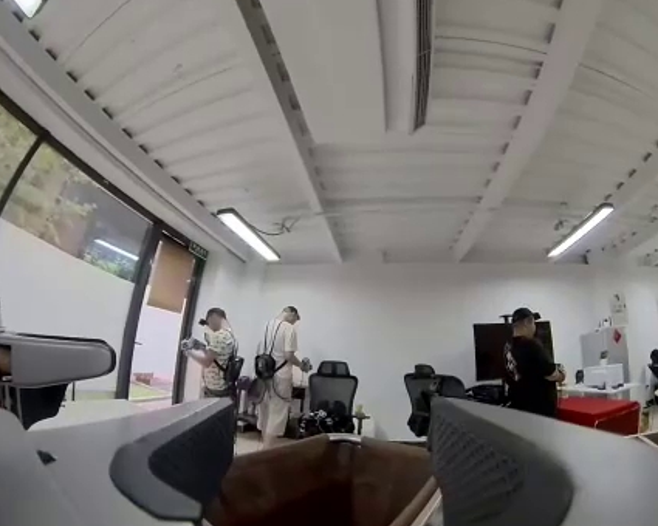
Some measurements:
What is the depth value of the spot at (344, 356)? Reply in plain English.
The z-distance from the camera to the spot at (344, 356) is 314.2 centimeters.
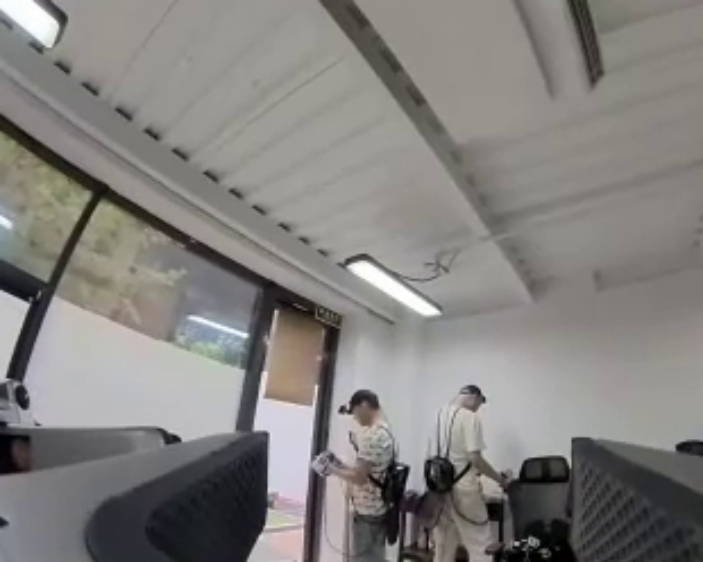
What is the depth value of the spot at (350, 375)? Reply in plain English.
The z-distance from the camera to the spot at (350, 375) is 342.2 centimeters.
